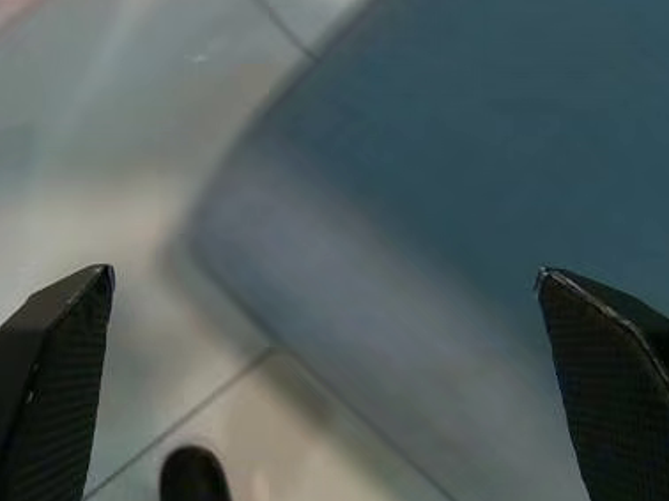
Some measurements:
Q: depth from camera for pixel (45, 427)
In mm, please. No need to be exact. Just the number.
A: 79
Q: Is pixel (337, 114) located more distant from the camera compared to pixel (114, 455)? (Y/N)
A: N.
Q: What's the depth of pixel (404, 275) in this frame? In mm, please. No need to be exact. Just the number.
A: 337
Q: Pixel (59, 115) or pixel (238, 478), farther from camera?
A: pixel (59, 115)
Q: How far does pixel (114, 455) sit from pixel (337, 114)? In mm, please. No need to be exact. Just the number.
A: 496
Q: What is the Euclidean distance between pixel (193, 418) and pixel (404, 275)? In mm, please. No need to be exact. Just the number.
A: 438
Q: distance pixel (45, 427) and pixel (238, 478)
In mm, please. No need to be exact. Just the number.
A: 651
